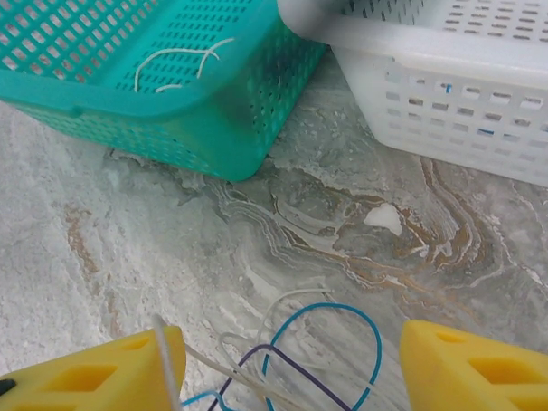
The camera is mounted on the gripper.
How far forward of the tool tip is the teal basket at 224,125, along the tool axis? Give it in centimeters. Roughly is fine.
10 cm
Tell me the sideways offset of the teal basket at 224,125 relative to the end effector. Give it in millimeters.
Left: 31 mm
